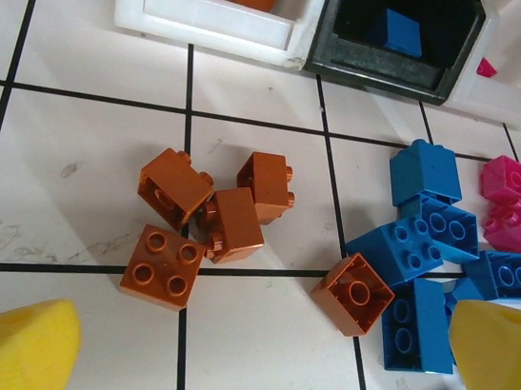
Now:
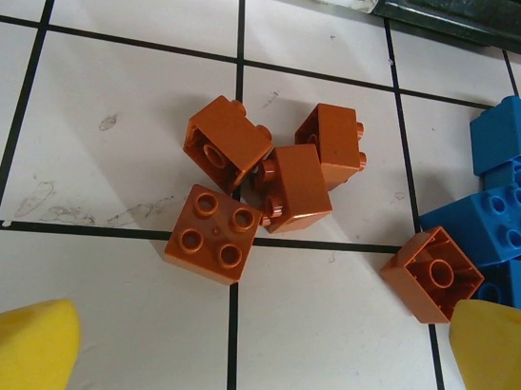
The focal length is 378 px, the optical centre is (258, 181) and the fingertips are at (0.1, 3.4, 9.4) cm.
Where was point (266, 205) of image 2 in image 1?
[209, 240]
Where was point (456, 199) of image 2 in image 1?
[373, 228]
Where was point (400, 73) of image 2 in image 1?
[329, 119]
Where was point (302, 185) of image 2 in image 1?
[238, 223]
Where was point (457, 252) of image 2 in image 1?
[373, 274]
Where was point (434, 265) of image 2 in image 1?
[353, 286]
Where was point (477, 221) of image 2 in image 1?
[386, 247]
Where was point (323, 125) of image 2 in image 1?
[257, 170]
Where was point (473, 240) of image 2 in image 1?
[384, 263]
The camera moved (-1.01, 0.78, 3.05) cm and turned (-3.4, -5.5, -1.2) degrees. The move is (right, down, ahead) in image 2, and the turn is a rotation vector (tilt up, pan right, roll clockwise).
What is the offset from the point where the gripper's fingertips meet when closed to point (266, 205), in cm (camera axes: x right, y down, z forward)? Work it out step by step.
In image 1: (209, 240)
Lens distortion: small
Corrected for the turn = (209, 240) rotated by (3.4, 5.5, 1.2) degrees = (245, 216)
Disparity in x = 245 - 266 = -21 px
Pixels from centre = 245 - 258 = -13 px
Depth = (focal length × move right - pixels from centre × move ahead) / disparity = (378 × (-1.01) - (-13) × 3.05) / (-21) = (-381.78 - (-39.65)) / (-21) = -342.13 / (-21) = 16.3 cm
Right of the camera = (x - centre x) × depth / focal length = (266 - 258) × 16.3 / 378 = 0.3 cm
Down from the camera = (y - centre y) × depth / focal length = (205 - 181) × 16.3 / 378 = 1.0 cm
From the fingertips = (right, down, depth) - fingertips = (0.3, 1.0, 16.3) - (0.1, 3.4, 9.4) = (0.2, -2.4, 6.9) cm
Would closing now pinch that exact spot? no
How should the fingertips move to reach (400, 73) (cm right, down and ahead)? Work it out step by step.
In image 1: (329, 119)
Lens distortion: small
Corrected for the turn = (329, 119) rotated by (3.4, 5.5, 1.2) degrees = (370, 96)
Disparity in x = 370 - 400 = -30 px
Pixels from centre = 370 - 258 = 112 px
Depth = (focal length × move right - pixels from centre × move ahead) / disparity = (378 × (-1.01) - 112 × 3.05) / (-30) = (-381.78 - 341.6) / (-30) = -723.38 / (-30) = 24.1 cm
Right of the camera = (x - centre x) × depth / focal length = (400 - 258) × 24.1 / 378 = 9.1 cm
Down from the camera = (y - centre y) × depth / focal length = (73 - 181) × 24.1 / 378 = -6.9 cm
From the fingertips = (right, down, depth) - fingertips = (9.1, -6.9, 24.1) - (0.1, 3.4, 9.4) = (9.0, -10.3, 14.7) cm
Would closing now pinch that exact spot? no
